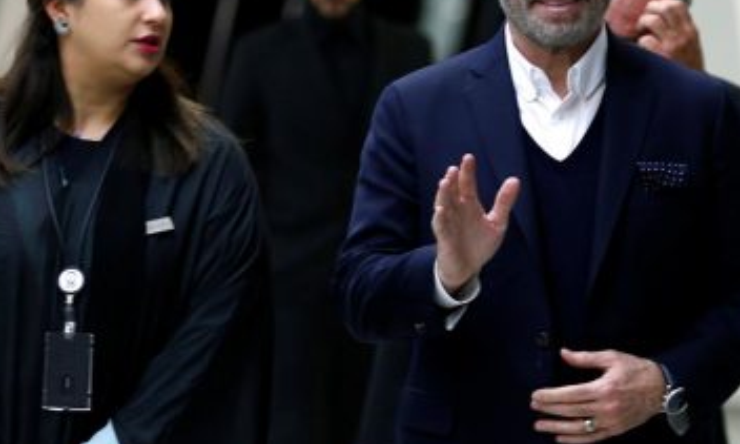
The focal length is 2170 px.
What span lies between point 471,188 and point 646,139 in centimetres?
39

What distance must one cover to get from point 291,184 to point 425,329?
3.60 meters

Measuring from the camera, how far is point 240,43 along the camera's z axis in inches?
274

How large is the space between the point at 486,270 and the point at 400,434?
0.32 m

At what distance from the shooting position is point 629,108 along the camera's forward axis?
3368 mm

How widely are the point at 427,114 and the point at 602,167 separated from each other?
12.0 inches

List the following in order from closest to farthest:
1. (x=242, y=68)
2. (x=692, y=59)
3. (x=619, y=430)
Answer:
(x=619, y=430) < (x=692, y=59) < (x=242, y=68)

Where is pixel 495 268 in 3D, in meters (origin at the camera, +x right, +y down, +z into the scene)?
(0.19, 0.07, 3.34)

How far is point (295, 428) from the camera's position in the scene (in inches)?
259

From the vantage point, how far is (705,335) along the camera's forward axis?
10.9ft

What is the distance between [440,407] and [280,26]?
376 centimetres

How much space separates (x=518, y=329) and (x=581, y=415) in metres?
0.18

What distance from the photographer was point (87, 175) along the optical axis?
3604mm

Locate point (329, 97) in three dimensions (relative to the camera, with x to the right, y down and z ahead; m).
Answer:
(-0.13, -0.39, 6.86)

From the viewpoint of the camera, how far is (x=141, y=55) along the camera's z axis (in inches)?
143

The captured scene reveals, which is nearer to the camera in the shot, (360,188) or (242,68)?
(360,188)

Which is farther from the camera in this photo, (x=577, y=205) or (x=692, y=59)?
(x=692, y=59)

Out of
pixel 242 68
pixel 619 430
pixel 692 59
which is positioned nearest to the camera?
pixel 619 430

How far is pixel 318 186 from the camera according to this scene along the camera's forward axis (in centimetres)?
681

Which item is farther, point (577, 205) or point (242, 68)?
point (242, 68)

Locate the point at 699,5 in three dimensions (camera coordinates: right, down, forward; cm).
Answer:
(138, -91, 913)

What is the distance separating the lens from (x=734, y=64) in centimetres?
918

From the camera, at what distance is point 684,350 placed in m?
3.32
